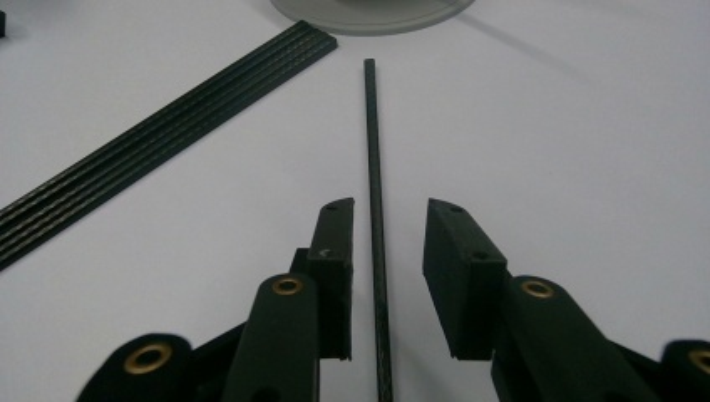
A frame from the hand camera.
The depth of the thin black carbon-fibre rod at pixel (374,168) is 17 cm.
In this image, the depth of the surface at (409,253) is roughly 15 cm.
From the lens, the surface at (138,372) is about 5 cm away.
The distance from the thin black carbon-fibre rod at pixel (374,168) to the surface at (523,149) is 7 cm.
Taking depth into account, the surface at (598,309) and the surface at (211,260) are 15 cm apart.
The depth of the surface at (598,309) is 13 cm.
